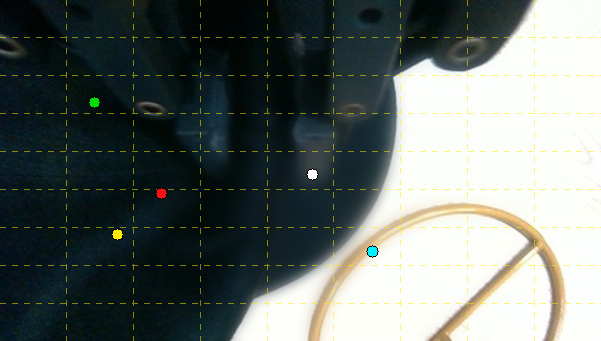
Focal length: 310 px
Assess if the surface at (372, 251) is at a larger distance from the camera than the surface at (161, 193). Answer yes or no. Yes
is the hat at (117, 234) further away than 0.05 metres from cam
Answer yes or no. Yes
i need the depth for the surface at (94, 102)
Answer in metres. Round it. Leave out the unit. 0.11
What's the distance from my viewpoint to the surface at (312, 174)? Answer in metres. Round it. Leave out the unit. 0.10
